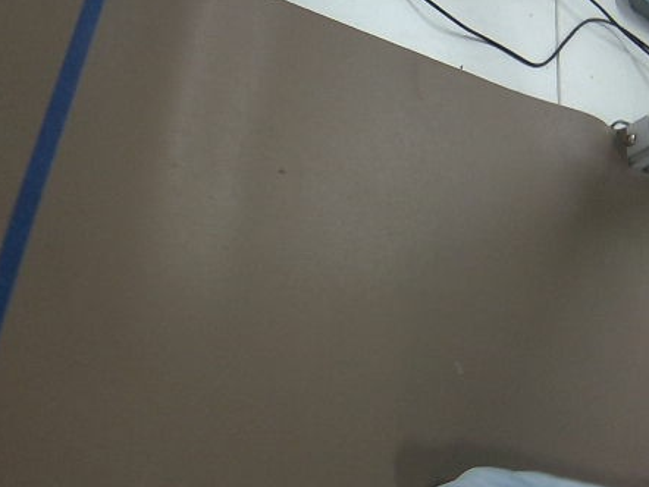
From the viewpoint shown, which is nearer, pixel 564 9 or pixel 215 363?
pixel 215 363

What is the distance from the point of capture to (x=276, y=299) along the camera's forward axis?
0.352 meters

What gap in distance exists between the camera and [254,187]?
0.367m

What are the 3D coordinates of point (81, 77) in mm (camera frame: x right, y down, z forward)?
(-126, -86, 346)

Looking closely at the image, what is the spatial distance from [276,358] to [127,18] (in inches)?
7.94

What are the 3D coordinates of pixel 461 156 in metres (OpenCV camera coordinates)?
(0.087, -0.056, 0.434)

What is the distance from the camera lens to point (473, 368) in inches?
15.24

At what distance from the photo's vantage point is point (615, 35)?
715 millimetres

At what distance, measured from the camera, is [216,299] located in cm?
33.9

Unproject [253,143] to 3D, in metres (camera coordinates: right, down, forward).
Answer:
(-0.040, -0.056, 0.376)

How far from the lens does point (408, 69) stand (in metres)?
0.440

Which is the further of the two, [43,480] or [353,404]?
[353,404]

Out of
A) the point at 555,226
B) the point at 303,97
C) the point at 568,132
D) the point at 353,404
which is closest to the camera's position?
the point at 353,404

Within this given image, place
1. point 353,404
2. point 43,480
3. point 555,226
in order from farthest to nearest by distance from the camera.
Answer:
point 555,226 > point 353,404 > point 43,480

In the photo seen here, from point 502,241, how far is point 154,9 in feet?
0.815

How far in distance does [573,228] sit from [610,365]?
8.9 cm

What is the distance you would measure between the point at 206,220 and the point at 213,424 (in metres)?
0.101

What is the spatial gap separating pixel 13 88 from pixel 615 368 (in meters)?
0.379

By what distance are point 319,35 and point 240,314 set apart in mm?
186

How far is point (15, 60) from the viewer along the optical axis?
1.095 feet

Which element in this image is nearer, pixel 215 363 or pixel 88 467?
pixel 88 467

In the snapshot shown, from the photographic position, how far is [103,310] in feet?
1.032

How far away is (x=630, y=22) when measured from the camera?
2.404ft
